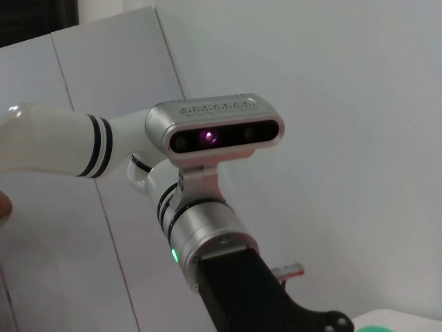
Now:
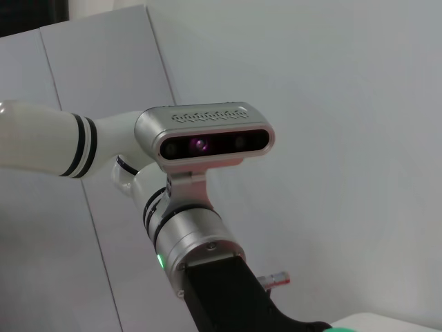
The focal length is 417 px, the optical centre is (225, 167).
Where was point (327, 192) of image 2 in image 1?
[340, 187]
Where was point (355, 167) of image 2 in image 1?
[368, 161]
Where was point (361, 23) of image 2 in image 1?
[370, 15]
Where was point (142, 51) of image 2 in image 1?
[152, 52]
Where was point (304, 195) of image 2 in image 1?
[317, 190]
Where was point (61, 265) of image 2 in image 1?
[78, 266]
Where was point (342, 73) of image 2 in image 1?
[352, 67]
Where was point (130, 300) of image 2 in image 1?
[146, 299]
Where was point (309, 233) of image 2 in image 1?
[323, 228]
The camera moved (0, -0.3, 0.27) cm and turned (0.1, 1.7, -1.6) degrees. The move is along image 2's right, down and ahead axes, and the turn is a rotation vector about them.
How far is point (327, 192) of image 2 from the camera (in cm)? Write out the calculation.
In image 1: (340, 187)
Lens distortion: small
With the camera's turn undone = (340, 187) rotated by (-0.1, -1.7, 1.6) degrees = (326, 191)
Shift in x = 326 - 327 = -1 px, too small to triangulate
Depth: about 74.9 cm
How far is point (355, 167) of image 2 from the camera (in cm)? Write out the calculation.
In image 1: (368, 161)
Lens distortion: small
With the camera's turn undone = (368, 161) rotated by (-0.1, -1.7, 1.6) degrees = (354, 166)
Shift in x = 354 - 355 = -1 px, too small to triangulate
Depth: about 67.1 cm
